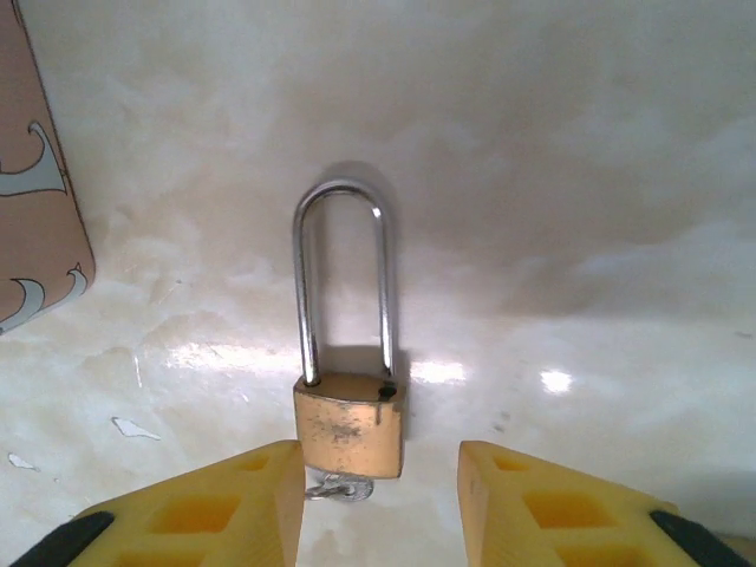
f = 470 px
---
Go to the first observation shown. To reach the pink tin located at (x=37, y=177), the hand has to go left.
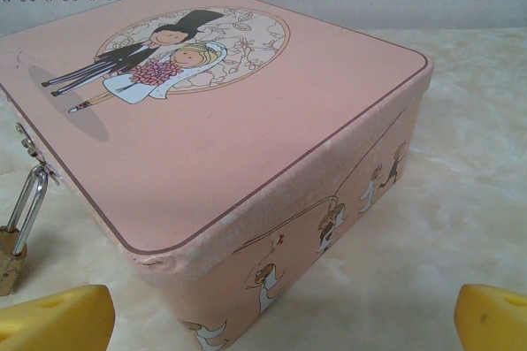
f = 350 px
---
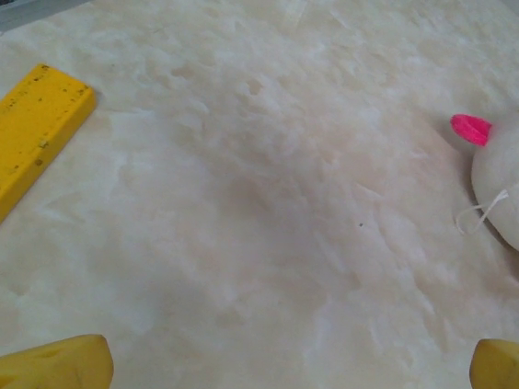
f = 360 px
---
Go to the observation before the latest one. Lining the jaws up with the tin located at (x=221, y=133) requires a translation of 2.7 cm to the left and 2.2 cm up.
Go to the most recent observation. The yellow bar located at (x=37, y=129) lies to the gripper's left.
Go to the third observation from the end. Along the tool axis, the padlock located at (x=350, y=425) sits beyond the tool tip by 2.4 cm.
